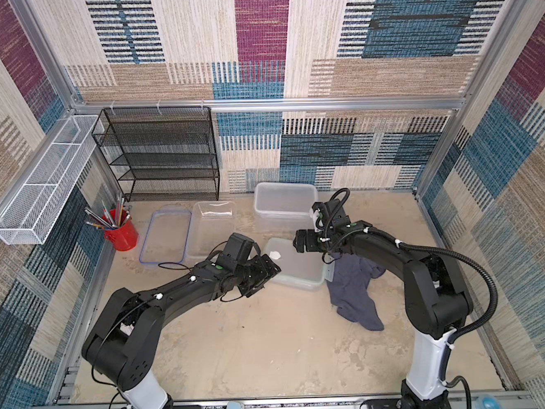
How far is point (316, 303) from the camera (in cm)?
94.3
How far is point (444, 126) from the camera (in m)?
1.05
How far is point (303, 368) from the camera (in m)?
0.83
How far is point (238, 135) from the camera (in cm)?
106.9
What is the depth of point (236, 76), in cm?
90.2
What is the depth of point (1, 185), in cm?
69.4
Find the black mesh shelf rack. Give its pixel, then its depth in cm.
(154, 153), 111.1 cm
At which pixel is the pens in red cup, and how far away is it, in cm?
(106, 221), 102.2 cm
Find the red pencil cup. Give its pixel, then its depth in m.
(123, 233), 1.021 m
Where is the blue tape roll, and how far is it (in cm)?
(489, 407), 76.4 cm
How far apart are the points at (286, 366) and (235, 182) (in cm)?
68.7
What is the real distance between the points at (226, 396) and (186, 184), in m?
0.76
